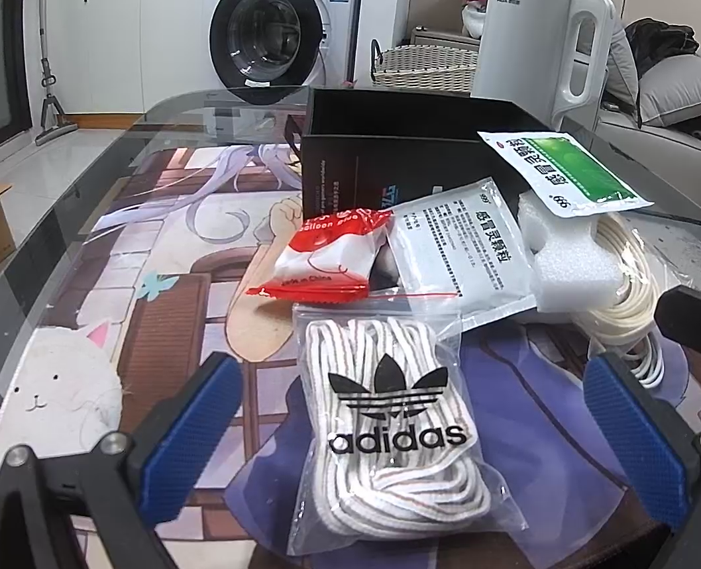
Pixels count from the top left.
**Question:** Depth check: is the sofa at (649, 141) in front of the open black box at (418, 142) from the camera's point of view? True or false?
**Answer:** False

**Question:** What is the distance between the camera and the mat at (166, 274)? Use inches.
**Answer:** Approximately 9.0 inches

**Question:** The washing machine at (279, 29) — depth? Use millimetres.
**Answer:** Approximately 1304 millimetres

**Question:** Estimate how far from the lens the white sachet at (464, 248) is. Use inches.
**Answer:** Approximately 8.2 inches

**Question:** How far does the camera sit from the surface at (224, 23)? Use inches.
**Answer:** Approximately 47.9 inches

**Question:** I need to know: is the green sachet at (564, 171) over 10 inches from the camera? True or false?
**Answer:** False

